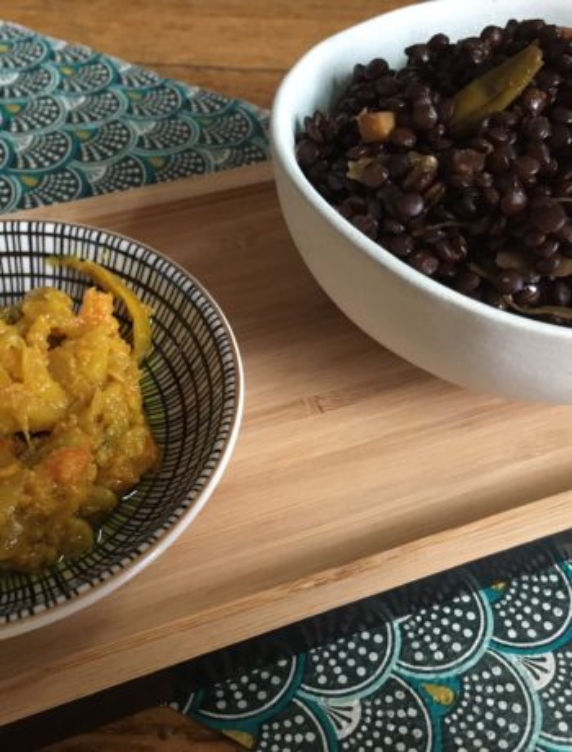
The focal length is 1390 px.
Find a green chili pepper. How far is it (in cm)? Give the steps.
Location: (121, 295)
Edges: (75, 257), (149, 350)
Span in the image = √((149 - 75)² + (350 - 257)²) = 119 px
Actual span ≈ 4.3 cm
Depth = focal length · actual span / span in the image = 1390 · 4.3 / 119 = 50.2 cm
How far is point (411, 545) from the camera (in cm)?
46.2
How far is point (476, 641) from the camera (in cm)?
48.9
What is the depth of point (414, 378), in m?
0.518
